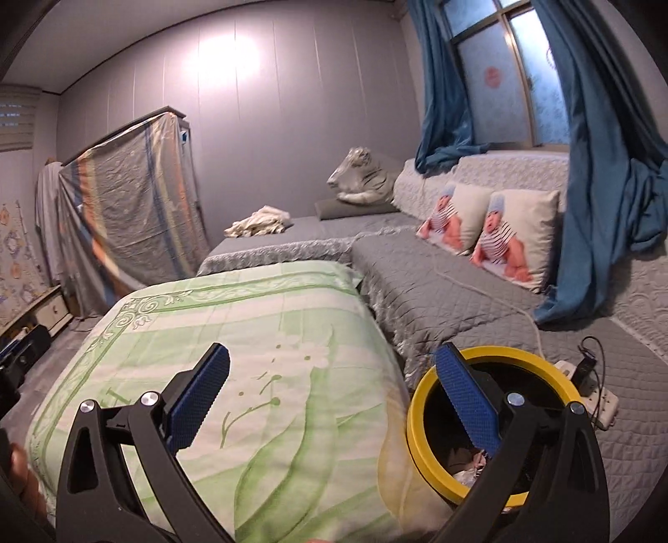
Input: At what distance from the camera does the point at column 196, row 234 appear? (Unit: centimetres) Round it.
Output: Estimated at 189 cm.
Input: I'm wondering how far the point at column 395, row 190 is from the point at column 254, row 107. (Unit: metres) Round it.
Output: Straight line: 1.54 m.
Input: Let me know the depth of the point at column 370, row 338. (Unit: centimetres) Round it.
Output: Approximately 45 cm.
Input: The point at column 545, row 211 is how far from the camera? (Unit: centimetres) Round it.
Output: Somewhere near 67 cm.
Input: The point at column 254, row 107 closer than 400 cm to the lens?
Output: Yes
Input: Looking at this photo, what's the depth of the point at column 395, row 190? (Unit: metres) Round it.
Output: I'd estimate 2.20 m.
